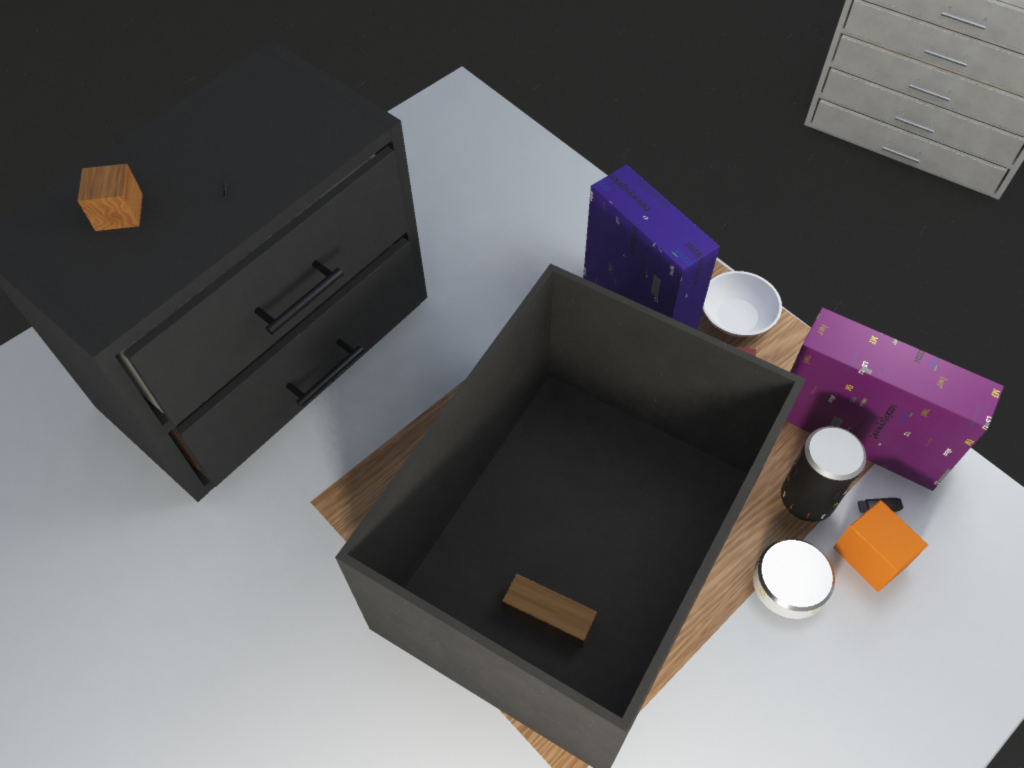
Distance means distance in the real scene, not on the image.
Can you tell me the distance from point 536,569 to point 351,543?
0.284 m

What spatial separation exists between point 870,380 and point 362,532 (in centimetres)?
57.9

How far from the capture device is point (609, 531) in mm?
1092

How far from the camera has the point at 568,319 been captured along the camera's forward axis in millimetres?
1081

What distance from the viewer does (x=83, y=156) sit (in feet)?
8.792

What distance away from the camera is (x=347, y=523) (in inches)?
43.51

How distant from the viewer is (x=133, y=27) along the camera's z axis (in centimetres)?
298.3

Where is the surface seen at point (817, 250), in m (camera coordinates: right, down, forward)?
(0.812, -0.355, 2.460)

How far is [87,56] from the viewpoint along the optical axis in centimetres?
291.1

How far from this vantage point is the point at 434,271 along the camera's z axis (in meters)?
1.305

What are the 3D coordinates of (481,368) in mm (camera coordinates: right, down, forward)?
(-32, -16, 957)

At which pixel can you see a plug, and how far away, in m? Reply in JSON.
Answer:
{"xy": [889, 501], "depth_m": 1.100}

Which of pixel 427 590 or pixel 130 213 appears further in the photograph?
pixel 427 590

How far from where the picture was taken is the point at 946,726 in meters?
0.975

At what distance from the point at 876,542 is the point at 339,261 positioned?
0.672m

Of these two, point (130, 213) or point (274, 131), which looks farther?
point (274, 131)

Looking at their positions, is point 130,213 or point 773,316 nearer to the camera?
point 130,213

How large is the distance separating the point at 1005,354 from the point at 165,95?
8.087 feet
